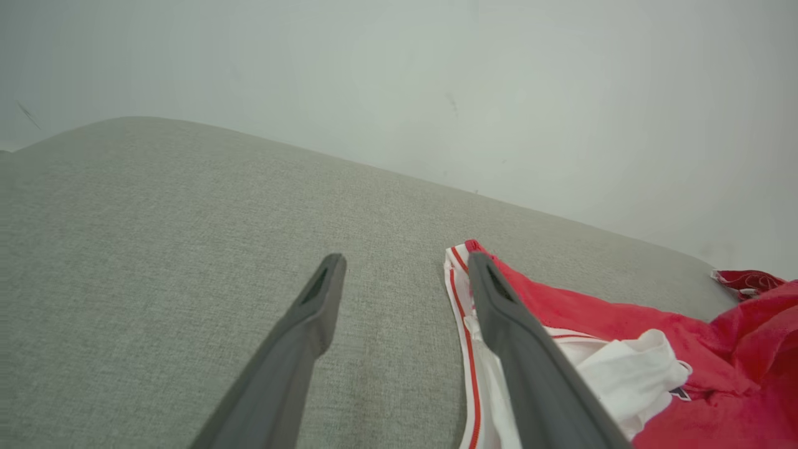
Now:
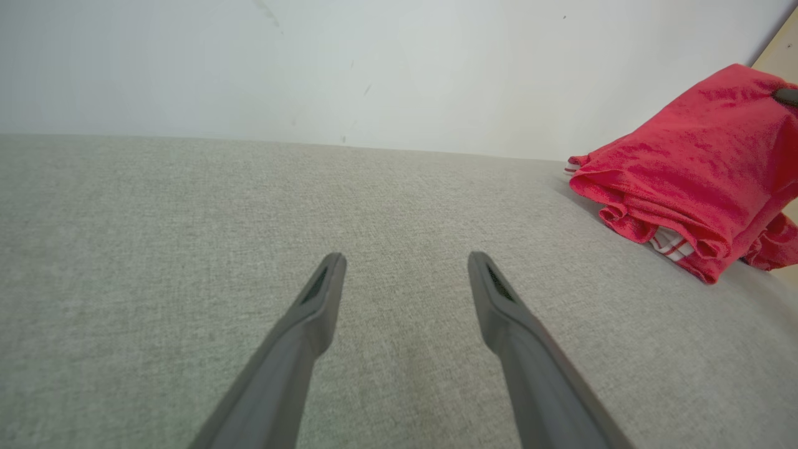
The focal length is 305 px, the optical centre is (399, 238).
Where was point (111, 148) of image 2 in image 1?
[378, 174]
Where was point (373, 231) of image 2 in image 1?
[513, 246]
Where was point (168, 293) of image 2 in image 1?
[428, 243]
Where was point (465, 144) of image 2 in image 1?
[578, 215]
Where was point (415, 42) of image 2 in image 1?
[552, 130]
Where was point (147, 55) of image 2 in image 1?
[373, 116]
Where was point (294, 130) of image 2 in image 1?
[444, 178]
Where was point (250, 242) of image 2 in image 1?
[455, 234]
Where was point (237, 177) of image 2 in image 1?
[441, 202]
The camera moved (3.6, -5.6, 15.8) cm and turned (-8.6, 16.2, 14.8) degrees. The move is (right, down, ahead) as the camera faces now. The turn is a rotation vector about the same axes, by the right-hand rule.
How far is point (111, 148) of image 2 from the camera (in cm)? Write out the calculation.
Same point in image 1: (378, 174)
Lens distortion: too large to triangulate
Depth by eye ≈ 20.2 cm
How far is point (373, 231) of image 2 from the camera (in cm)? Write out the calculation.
Same point in image 1: (513, 246)
Lens distortion: small
Without the rotation = (513, 246) rotated by (8.6, -16.2, -14.8) degrees = (416, 184)
Parallax in y = 184 - 231 = -47 px
Pixels from centre = 184 - 238 = -54 px
Depth = (focal length * move down - pixels from centre * move ahead) / parallax = (305 * (-5.6) - (-54) * 15.8) / (-47) = (-1708 - (-853.2)) / (-47) = -854.8 / (-47) = 18.2 cm
